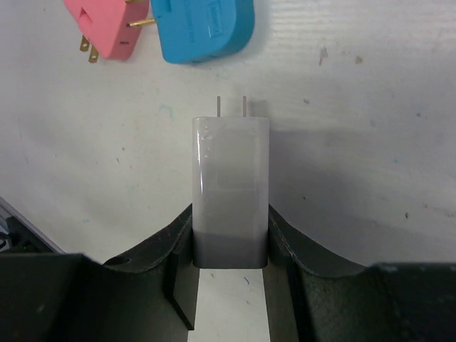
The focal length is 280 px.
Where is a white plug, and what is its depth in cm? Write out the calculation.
Pixel: (230, 145)
Edge pixels: (229, 268), (231, 117)
Apparent size = √((231 − 229)² + (268 − 117)²) = 151 px
Real size ≈ 6.0 cm
Distance from the camera = focal length × real size / apparent size = 280 × 6.0 / 151 = 11.1 cm
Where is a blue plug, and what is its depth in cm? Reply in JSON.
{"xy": [200, 31], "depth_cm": 13.4}
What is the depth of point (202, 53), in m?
0.138
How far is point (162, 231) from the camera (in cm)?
10.2
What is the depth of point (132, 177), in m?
0.230
